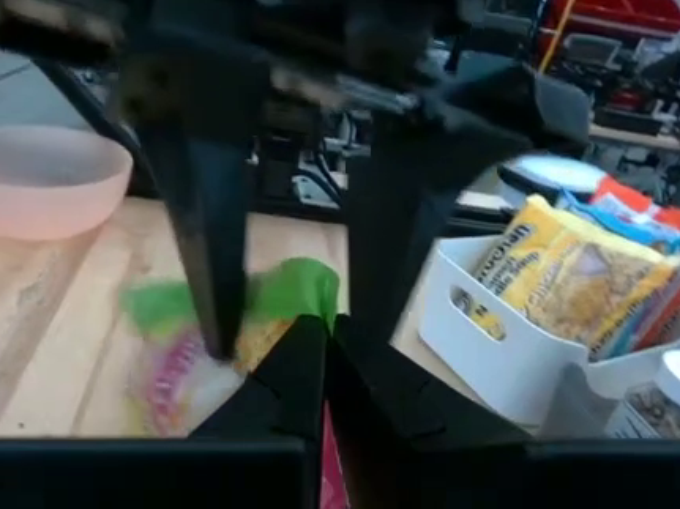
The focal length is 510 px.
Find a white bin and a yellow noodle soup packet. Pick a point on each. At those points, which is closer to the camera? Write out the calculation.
White bin: at (510, 369), depth ≈ 35.1 cm
Yellow noodle soup packet: at (565, 271), depth ≈ 38.8 cm
Comparison: 35.1 < 38.8
Answer: white bin
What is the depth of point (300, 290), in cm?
12.2
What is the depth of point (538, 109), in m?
0.153
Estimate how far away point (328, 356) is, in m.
0.087
